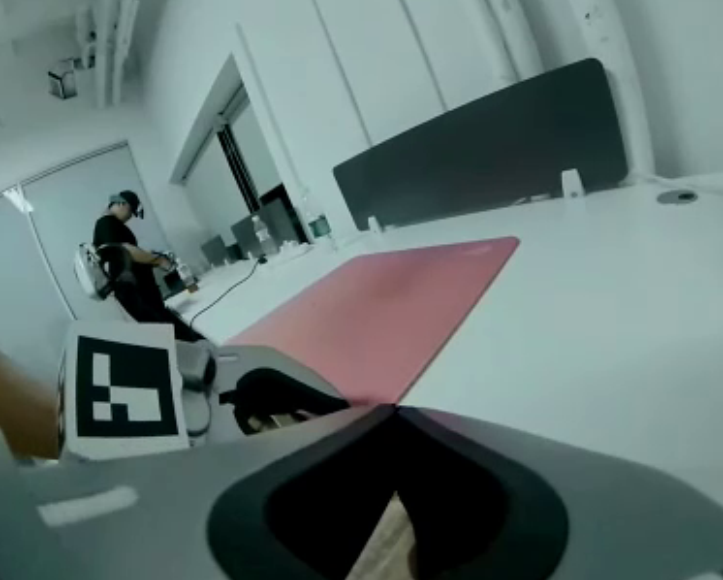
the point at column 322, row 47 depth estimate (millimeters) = 812
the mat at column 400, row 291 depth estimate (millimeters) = 444
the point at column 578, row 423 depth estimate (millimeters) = 142
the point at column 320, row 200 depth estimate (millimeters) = 1212
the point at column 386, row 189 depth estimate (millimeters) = 814
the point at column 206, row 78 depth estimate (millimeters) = 1365
